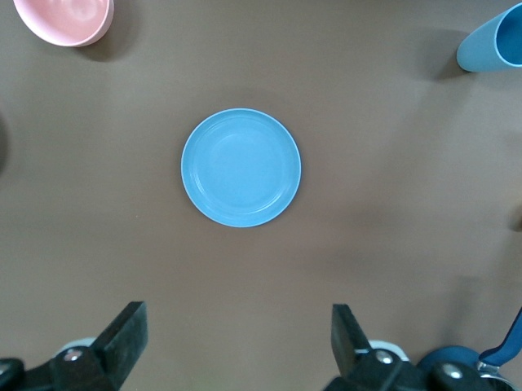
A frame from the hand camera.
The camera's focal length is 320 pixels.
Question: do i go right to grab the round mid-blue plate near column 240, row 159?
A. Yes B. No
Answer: B

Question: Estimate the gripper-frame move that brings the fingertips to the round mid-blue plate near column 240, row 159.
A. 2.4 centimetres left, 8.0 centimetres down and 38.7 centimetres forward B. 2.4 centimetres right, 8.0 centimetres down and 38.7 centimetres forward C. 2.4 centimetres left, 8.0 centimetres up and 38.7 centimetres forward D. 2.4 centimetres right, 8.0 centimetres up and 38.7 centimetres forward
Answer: C

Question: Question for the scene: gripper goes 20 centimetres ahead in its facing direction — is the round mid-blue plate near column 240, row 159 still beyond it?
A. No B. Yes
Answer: B

